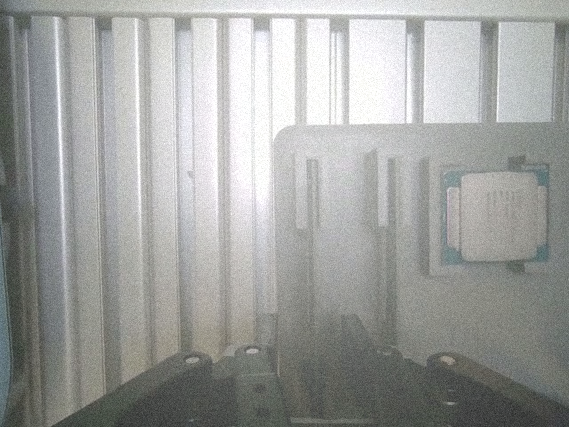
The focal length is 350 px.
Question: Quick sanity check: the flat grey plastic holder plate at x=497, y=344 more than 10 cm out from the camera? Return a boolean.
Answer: True

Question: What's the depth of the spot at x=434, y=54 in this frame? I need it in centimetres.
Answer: 18.3 cm.

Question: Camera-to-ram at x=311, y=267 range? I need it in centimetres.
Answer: 17.4 cm.

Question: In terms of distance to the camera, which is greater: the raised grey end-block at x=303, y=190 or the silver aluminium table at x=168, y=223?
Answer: The silver aluminium table.

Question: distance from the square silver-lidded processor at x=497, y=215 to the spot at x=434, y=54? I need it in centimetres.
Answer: 9.0 cm.

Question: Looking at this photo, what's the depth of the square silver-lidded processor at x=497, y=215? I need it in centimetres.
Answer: 16.6 cm.

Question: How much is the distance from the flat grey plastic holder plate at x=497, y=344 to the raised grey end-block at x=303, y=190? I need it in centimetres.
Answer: 13.3 cm.

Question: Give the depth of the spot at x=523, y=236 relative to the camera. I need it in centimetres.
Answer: 16.7 cm.

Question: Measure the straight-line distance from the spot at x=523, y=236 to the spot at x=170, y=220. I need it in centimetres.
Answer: 17.6 cm.

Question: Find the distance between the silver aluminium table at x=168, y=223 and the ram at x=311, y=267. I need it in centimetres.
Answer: 7.9 cm.

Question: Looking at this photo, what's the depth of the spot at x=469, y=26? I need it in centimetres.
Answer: 18.3 cm.

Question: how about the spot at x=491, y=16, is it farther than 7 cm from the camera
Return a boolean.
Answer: True

